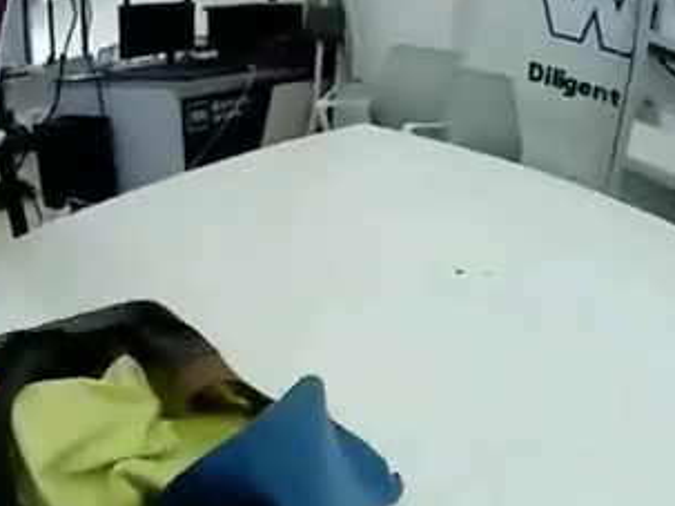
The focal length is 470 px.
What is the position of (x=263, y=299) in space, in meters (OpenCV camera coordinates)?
(-0.068, 0.044, 0.434)

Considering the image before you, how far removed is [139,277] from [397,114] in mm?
1916

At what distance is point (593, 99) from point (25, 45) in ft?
21.334

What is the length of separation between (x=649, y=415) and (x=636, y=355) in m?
0.090

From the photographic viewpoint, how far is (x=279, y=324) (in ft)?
1.313

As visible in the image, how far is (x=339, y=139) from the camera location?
1008mm

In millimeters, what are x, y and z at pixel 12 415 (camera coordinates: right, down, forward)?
(-160, 76, 181)

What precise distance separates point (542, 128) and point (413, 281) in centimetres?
230.3

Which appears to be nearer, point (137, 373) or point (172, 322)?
point (137, 373)

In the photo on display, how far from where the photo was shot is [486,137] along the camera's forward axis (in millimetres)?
2007

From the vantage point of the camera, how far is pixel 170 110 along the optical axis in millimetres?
2005

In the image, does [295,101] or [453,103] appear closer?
[453,103]

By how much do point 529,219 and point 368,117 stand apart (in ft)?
5.689

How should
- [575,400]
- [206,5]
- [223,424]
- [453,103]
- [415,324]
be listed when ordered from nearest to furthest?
[223,424]
[575,400]
[415,324]
[453,103]
[206,5]

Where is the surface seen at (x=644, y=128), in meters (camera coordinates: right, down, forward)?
(1.292, -0.564, 1.622)

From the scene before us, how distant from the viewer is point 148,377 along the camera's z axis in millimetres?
250

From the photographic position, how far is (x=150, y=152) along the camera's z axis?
2161mm

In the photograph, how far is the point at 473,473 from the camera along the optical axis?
0.903 ft

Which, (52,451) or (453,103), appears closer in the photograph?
(52,451)

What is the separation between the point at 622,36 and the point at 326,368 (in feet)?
8.420

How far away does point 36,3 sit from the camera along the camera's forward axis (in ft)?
15.462

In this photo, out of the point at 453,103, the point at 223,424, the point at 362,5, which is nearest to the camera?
the point at 223,424

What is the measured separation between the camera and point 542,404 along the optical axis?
0.339 m
